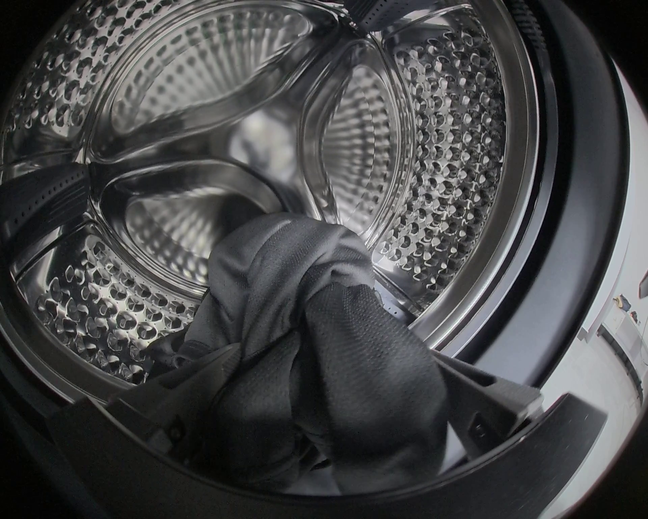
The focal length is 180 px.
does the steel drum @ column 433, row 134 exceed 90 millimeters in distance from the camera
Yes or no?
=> yes
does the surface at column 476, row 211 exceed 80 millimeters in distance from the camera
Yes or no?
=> yes
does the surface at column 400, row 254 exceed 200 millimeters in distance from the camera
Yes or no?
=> yes
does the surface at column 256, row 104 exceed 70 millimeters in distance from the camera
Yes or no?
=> yes
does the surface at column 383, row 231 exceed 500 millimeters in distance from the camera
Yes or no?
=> no
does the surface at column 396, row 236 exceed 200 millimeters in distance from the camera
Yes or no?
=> yes
